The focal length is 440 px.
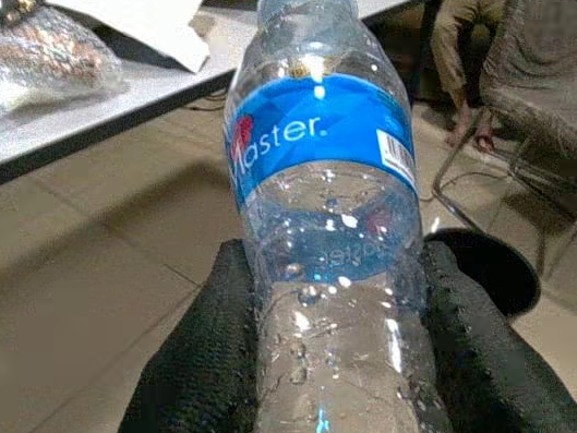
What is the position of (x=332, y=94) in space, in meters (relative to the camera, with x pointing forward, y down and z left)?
(0.093, -0.025, -0.009)

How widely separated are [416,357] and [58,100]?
341 millimetres

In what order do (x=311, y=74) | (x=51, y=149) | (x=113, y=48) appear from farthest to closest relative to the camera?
1. (x=113, y=48)
2. (x=51, y=149)
3. (x=311, y=74)

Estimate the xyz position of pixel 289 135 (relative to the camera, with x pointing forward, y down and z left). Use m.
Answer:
(0.089, -0.016, 0.000)

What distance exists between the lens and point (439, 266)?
0.278 ft

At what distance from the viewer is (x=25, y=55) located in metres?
0.32

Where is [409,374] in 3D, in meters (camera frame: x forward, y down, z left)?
(0.068, 0.025, -0.019)

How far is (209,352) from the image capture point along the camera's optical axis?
63 millimetres

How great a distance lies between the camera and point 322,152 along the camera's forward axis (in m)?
0.09

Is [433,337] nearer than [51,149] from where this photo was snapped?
Yes

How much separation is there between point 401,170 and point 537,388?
0.157ft

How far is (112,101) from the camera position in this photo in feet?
1.17

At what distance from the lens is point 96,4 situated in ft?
1.27

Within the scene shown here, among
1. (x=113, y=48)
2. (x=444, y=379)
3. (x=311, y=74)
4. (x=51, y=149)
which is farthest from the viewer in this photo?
(x=113, y=48)

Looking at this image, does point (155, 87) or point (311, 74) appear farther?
point (155, 87)

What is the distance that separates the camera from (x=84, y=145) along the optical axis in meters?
0.33

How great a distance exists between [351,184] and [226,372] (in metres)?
0.04

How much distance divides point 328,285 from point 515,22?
1195mm

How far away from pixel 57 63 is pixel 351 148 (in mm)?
311

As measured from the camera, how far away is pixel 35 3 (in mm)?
344

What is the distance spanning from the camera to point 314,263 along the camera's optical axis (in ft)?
0.25

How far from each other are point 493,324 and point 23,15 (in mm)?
391

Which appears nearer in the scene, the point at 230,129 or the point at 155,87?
the point at 230,129
